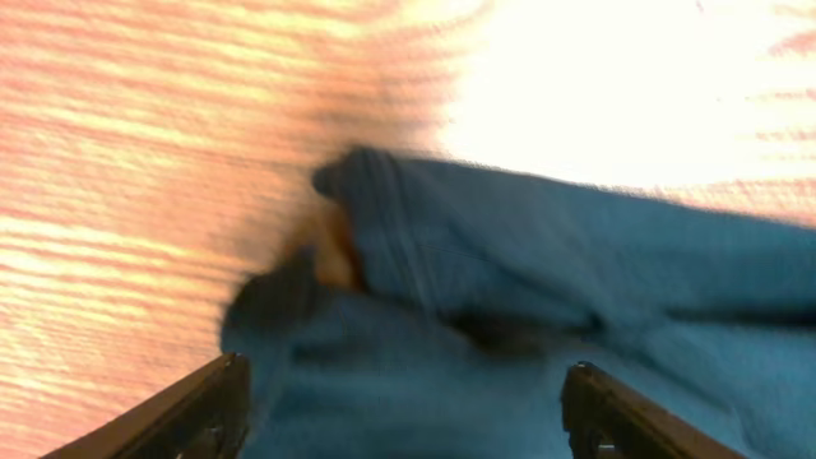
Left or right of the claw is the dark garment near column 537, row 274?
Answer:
I'd say right.
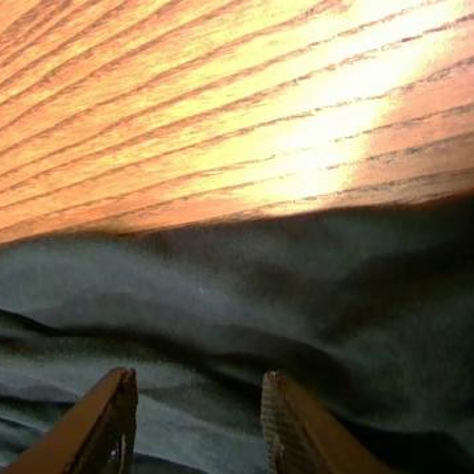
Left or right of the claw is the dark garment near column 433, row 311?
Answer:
I'd say right.
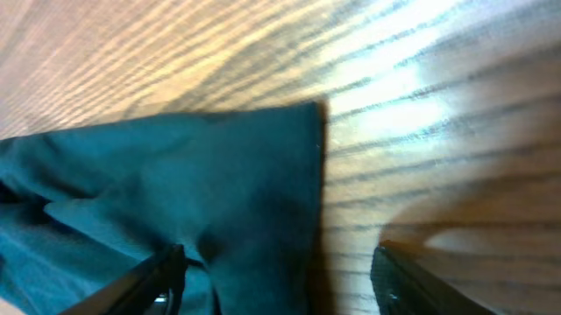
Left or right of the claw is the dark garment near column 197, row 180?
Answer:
I'd say left.
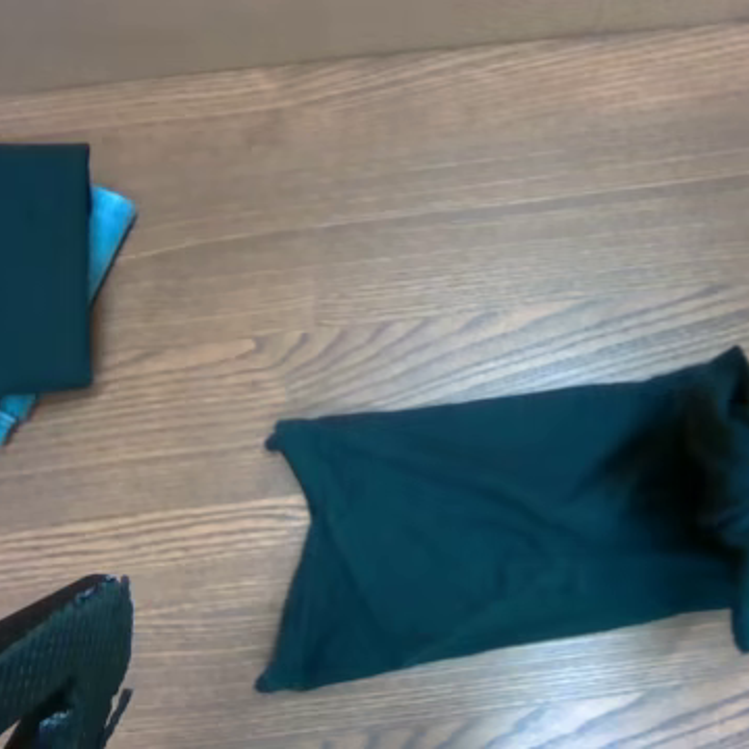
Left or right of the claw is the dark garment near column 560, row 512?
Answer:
I'd say right.
